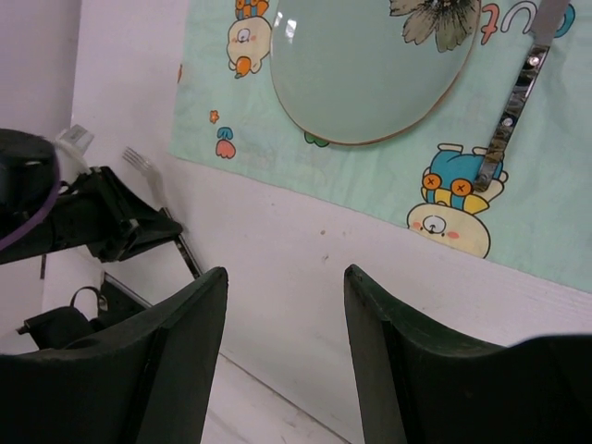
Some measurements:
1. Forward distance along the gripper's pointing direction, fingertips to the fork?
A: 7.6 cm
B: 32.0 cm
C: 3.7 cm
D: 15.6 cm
B
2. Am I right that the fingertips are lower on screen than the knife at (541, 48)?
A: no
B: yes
B
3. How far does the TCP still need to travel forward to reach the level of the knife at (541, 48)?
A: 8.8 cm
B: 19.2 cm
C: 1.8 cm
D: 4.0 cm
B
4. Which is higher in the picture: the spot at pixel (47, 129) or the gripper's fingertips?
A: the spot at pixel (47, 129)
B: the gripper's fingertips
A
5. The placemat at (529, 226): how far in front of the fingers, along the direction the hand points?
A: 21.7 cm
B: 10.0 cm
B
